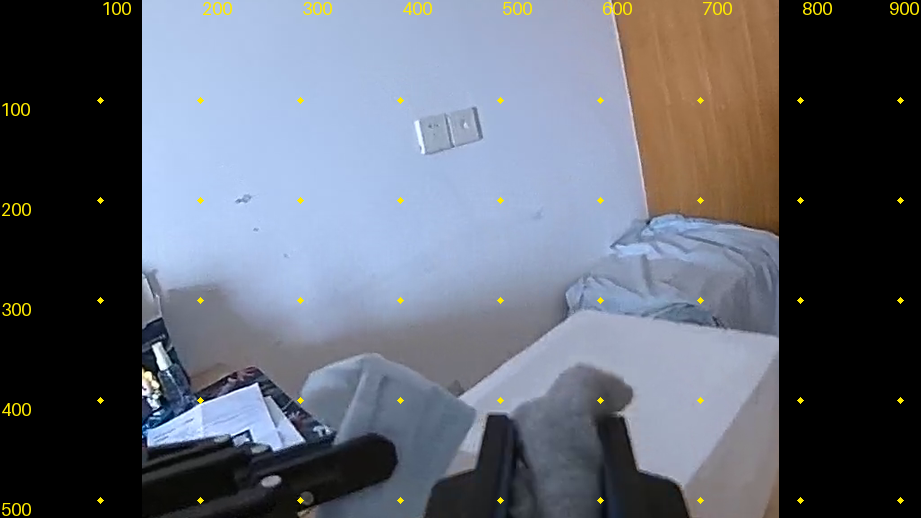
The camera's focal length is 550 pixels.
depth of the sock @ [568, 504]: 87 millimetres
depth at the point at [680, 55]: 1499 millimetres
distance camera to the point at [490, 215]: 1396 millimetres
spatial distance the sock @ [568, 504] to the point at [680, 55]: 1687 millimetres
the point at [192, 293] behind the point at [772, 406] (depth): 675 millimetres
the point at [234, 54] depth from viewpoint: 977 millimetres
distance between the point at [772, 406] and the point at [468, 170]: 1107 millimetres
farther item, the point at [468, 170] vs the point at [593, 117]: the point at [593, 117]
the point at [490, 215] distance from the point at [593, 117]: 498 millimetres
